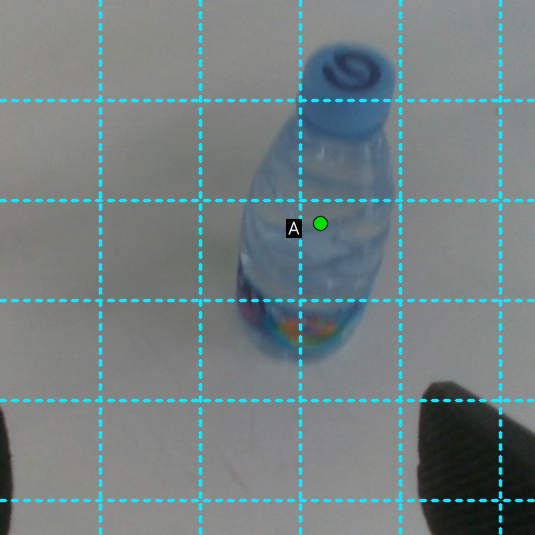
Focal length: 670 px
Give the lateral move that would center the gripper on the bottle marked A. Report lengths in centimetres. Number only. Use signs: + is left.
-4.1
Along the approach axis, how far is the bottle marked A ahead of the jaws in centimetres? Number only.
13.6
